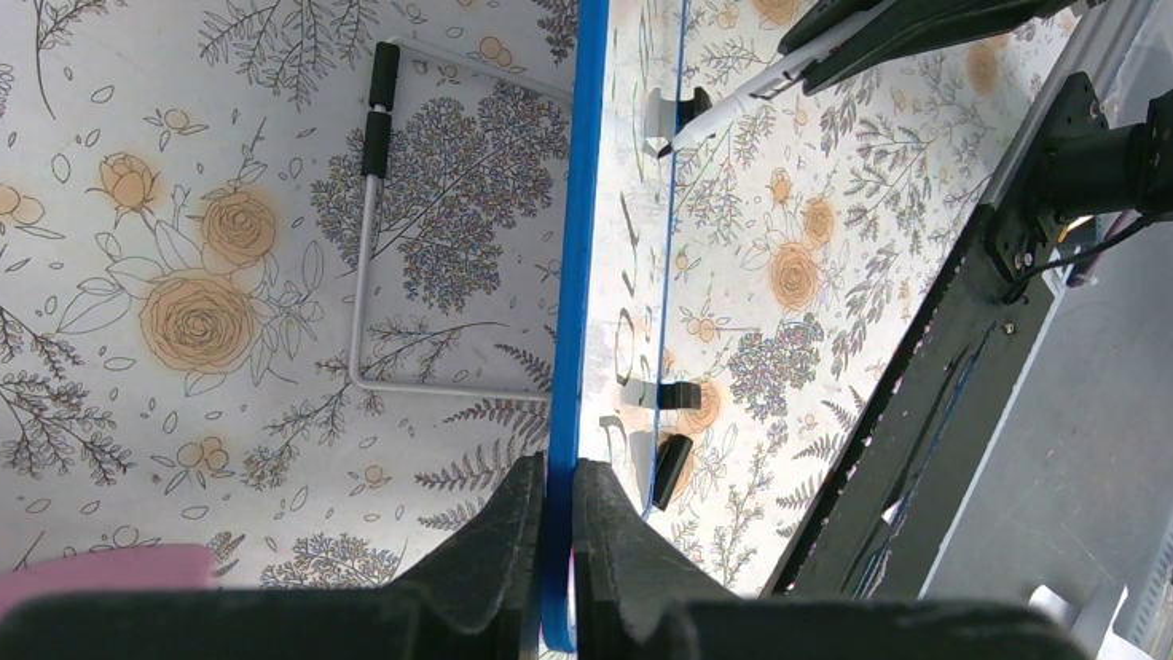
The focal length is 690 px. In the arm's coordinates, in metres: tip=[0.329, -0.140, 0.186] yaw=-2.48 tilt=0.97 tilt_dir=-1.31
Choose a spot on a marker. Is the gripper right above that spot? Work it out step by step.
Marker: pixel (783, 75)
Where the gripper would land: (379, 429)
Error right in the picture ≈ 0.111 m
Error up in the picture ≈ 0.129 m
Picture right, in the arm's axes = (cos(yaw), sin(yaw)) = (cos(-2.48), sin(-2.48)) = (-0.789, -0.614)
Picture up, in the arm's axes = (-sin(yaw), cos(yaw)) = (0.614, -0.789)
Move = error right * picture right + error up * picture up = 0.111 * (-0.789, -0.614) + 0.129 * (0.614, -0.789) = (-0.008, -0.170) m
Target = tip + move = (0.329, -0.140) + (-0.008, -0.170) = (0.321, -0.310) m
Distance to move = sqrt((-0.008)^2 + (-0.170)^2) = 0.170 m
Lined up (within 0.02 m)? 0.170 >= 0.02, so no
